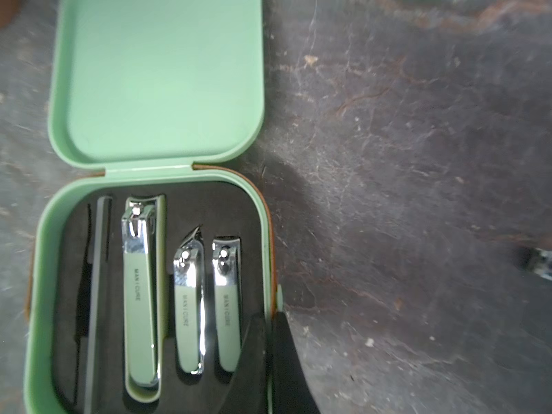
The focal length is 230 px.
Q: Is distance camera to the spot at pixel (362, 140) smaller than 66 mm? Write 1 for yes and 0 for no.
A: 0
Q: In this picture, how far from the camera is the spot at pixel (472, 237) (millimeters)? A rough figure will do. Digits only.
A: 124
Q: If I'm looking through this camera, how far away is the spot at pixel (18, 396) (millimeters)? A rough figure will do. Digits only.
A: 138
Q: Guess how far the spot at pixel (463, 221) is from the lens. (Unit: millimeters) A rough figure will do. Digits only.
A: 124
Q: Let me know the depth of the spot at pixel (279, 167). (Unit: millimeters) A rough figure will do. Digits only.
A: 127
Q: How far away from the viewer does the spot at pixel (123, 291) sit (millimeters)? A rough figure will do. Digits only.
A: 107
Q: Calculate the distance from the spot at pixel (362, 140) to the spot at pixel (472, 237). (Unit: millimeters) A rough figure will do. Digits only.
A: 74
